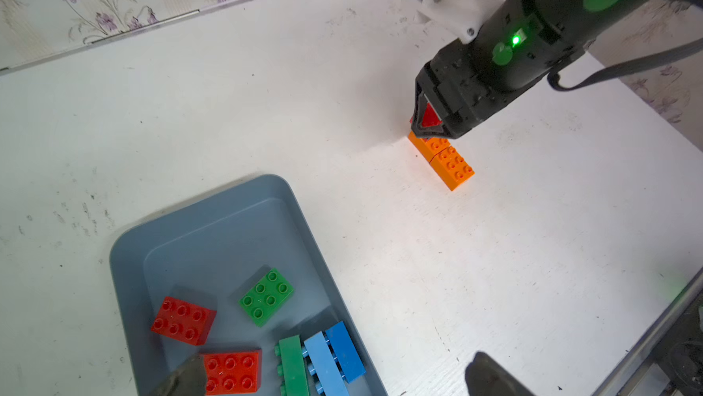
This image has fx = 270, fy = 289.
Query: In the camera's view, should the gripper head left or right to get from the loose bricks @ (265, 297) to the orange bricks @ (444, 158)?
Result: right
Query: If this photo were turned upside down, would the loose bricks @ (265, 297) show up to the left or right of the orange bricks @ (444, 158)?
Result: right
Query: To slide the tray @ (129, 246) toward the centre of the photo, which side of it should I push, left or right?
Result: left
